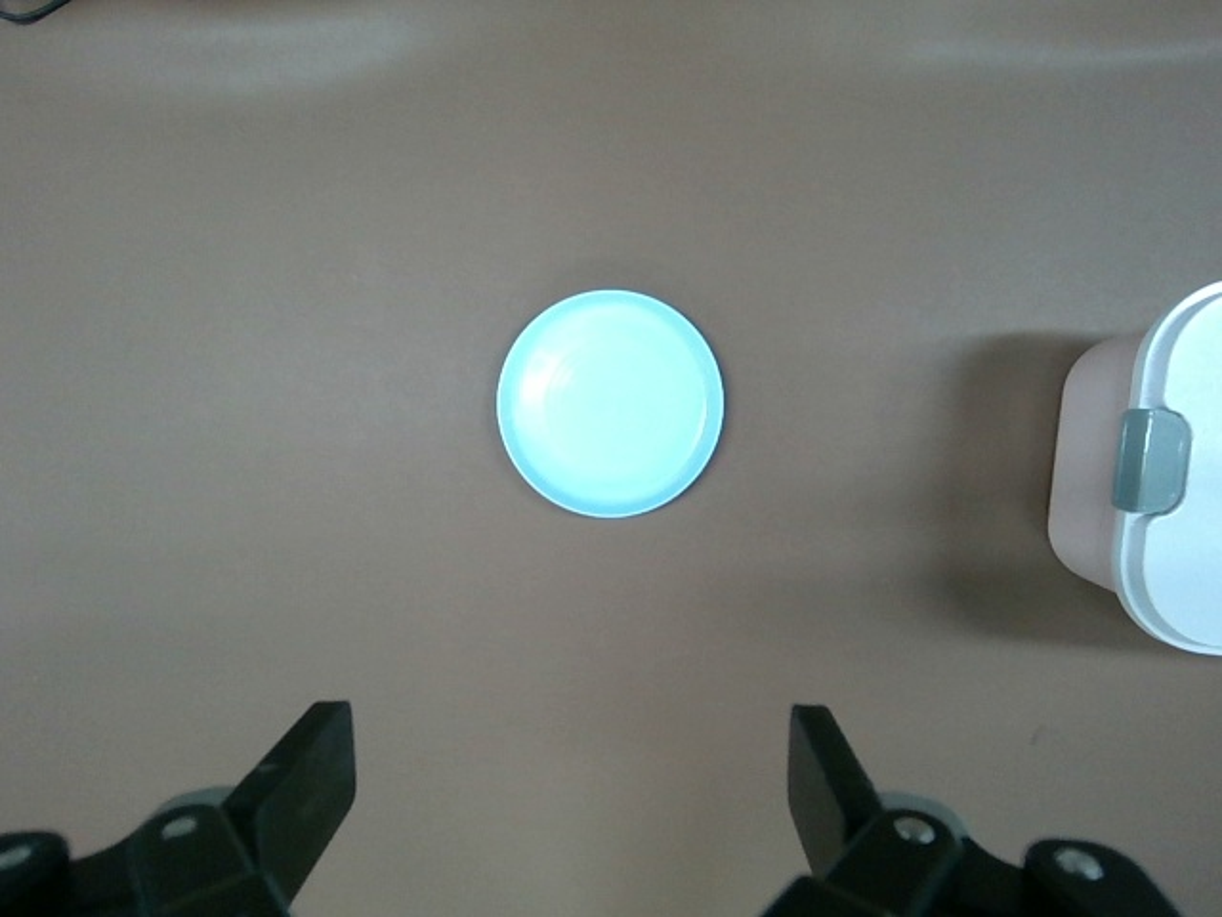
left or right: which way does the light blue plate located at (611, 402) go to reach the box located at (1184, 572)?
right
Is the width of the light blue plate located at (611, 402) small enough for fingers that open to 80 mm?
no
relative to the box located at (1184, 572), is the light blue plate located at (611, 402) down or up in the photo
up
